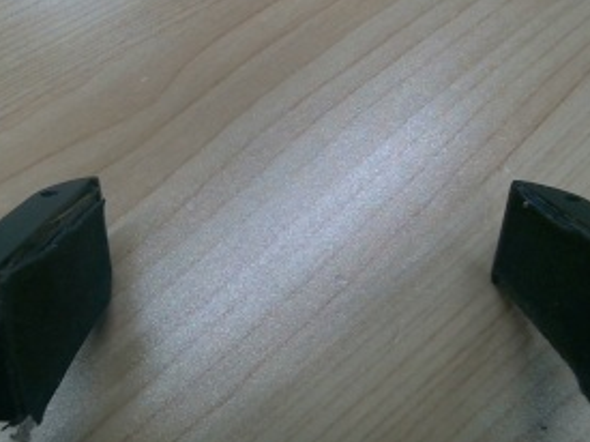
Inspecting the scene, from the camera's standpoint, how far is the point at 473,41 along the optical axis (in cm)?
13.7

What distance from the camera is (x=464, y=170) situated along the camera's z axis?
11.9 cm

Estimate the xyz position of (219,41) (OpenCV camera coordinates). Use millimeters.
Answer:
(-21, -51, 130)

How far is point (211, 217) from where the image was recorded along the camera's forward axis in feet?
0.359

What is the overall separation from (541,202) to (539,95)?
0.060m

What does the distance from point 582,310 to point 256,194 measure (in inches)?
2.73

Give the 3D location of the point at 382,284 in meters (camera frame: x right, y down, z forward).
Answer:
(0.020, 0.014, 0.106)

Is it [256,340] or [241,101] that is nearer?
[256,340]

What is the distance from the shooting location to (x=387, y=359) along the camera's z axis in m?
0.100

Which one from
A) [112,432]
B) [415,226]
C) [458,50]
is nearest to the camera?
[112,432]

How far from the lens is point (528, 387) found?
100 millimetres

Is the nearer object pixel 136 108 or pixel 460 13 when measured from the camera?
pixel 136 108

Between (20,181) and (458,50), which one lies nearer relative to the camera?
(20,181)

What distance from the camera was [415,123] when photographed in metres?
0.124

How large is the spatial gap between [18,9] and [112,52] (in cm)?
3.3

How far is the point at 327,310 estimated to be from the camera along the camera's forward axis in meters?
0.103

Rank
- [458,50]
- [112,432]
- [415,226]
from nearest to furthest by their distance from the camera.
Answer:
[112,432] → [415,226] → [458,50]

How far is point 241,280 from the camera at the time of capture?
0.342ft

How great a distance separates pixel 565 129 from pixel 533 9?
1.71 inches

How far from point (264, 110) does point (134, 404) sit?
7.6 centimetres

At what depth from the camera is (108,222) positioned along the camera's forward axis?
107 mm

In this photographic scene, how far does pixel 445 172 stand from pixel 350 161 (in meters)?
0.024

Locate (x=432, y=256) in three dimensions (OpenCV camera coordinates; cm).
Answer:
(3.2, 0.8, 11.0)
